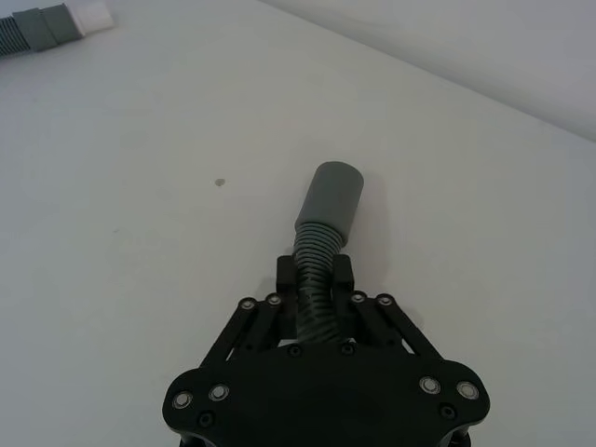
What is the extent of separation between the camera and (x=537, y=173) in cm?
19.9

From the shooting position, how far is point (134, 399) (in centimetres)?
16.1

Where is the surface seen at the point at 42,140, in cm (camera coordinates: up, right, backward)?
(5.6, -16.9, -24.2)

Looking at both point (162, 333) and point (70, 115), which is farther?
point (70, 115)

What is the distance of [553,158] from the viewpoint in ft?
0.67

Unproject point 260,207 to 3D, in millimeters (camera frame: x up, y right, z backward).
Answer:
(9, -20, -202)

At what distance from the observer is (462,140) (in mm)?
217

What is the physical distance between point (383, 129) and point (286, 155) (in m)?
0.06

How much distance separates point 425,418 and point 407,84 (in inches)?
8.43

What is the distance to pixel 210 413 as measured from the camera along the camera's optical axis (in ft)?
0.33

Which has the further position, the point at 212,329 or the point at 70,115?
the point at 70,115

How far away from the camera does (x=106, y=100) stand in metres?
0.25

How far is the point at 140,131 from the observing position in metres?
0.24

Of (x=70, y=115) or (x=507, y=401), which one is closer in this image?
(x=507, y=401)

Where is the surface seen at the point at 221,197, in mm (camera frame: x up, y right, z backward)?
(15, -42, -207)

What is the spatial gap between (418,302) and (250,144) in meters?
0.13

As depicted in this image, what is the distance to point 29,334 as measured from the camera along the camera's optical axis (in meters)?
0.18

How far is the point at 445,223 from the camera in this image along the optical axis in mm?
189

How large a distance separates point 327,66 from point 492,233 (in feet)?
0.52

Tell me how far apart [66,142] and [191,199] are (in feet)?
0.34

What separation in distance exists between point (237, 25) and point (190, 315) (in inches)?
9.08
